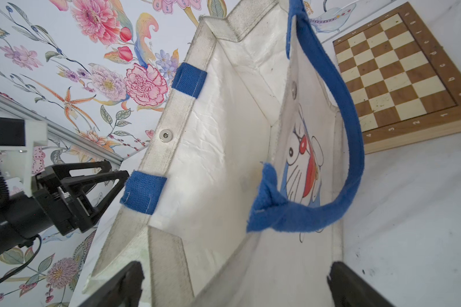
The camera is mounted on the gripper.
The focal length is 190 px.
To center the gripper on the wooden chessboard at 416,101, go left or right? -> right
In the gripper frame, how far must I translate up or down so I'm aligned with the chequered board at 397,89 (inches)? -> up: 2.1
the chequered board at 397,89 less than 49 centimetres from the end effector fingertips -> Yes.
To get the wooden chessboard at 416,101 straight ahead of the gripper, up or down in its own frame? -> up
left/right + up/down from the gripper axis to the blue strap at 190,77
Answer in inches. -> left: 2.3 and up: 2.8
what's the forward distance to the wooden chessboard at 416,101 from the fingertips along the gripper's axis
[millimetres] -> 203
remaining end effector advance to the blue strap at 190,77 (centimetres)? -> 20.6
